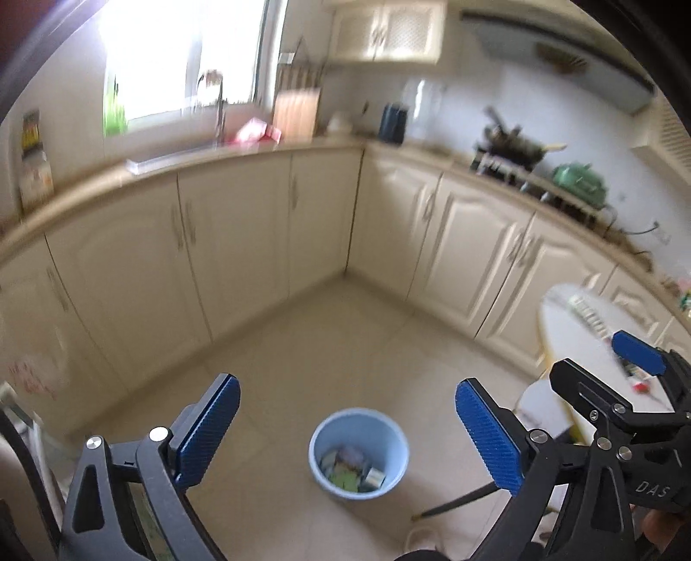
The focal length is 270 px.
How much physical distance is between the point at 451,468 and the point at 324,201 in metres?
1.180

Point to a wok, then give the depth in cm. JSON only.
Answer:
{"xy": [513, 144], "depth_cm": 81.8}

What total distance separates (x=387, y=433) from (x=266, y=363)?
577mm

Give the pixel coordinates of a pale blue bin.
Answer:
[358,457]

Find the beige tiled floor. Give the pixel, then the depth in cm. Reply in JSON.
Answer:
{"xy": [345, 337], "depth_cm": 122.8}

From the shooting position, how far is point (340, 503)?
2.192 feet

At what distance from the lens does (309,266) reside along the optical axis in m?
1.298

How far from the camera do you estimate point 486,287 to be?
107.0 cm

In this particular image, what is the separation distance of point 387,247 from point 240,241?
0.737 metres

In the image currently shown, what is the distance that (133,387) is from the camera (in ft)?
2.503

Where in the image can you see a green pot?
[580,181]

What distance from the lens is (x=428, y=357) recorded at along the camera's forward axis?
118.2 centimetres

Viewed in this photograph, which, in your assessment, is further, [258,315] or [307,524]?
[258,315]

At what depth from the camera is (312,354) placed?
1129 millimetres

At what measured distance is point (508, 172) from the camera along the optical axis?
0.930 m

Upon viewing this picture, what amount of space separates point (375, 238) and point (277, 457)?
3.594ft

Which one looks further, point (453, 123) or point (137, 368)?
point (453, 123)

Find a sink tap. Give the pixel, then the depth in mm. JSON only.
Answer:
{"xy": [220, 108], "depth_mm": 884}

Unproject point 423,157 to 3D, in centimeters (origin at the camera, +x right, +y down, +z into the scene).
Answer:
(35.6, -65.4, 104.9)

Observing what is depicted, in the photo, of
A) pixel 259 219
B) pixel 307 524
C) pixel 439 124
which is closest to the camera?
pixel 307 524

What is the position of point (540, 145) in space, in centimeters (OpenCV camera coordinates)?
(83.6, -67.2, 77.5)

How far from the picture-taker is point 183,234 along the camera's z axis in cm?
70.8
